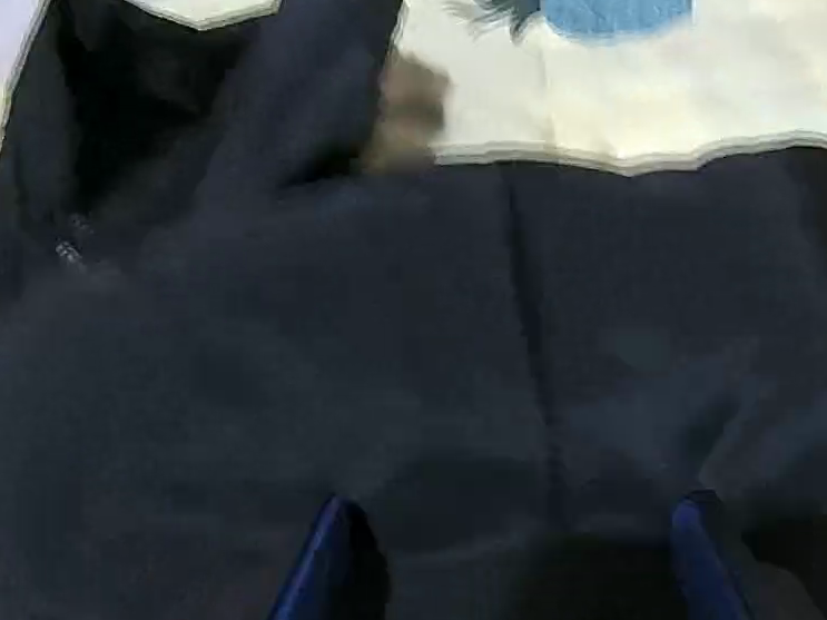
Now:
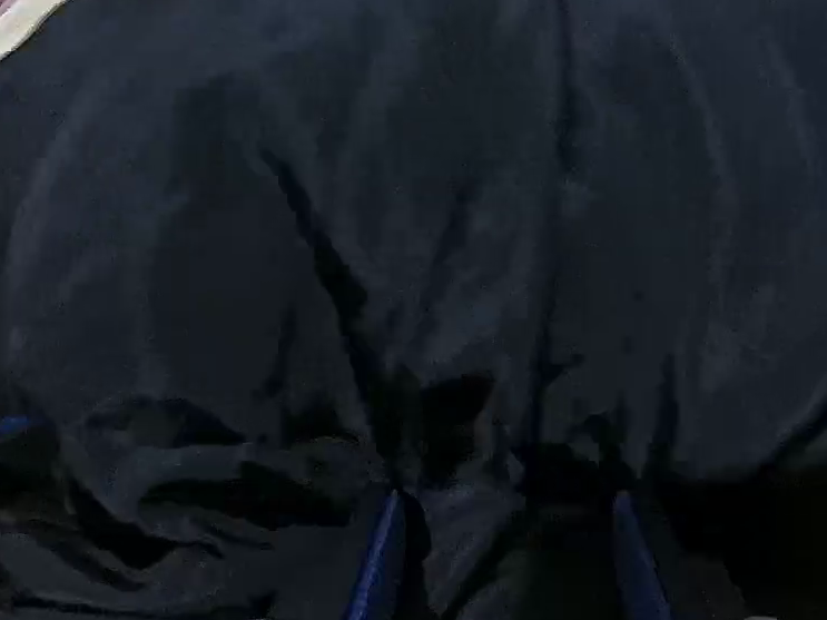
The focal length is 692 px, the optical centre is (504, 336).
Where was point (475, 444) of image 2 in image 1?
moved
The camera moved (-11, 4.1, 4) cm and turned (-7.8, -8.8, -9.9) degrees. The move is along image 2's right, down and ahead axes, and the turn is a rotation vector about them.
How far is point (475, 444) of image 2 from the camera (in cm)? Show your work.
In image 1: it moved, so can't triangulate
Estimated depth ≈ 12.0 cm
